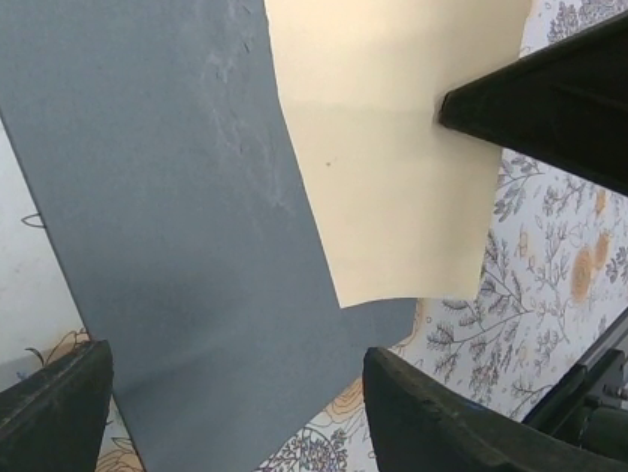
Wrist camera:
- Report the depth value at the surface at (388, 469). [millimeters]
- 123 mm
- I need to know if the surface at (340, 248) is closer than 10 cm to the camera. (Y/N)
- N
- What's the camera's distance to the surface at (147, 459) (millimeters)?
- 158 mm
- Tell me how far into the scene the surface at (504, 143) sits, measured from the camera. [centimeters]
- 21.6 cm
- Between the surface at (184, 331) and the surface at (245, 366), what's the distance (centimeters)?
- 2.9 cm
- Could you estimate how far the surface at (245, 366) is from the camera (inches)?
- 7.3 in
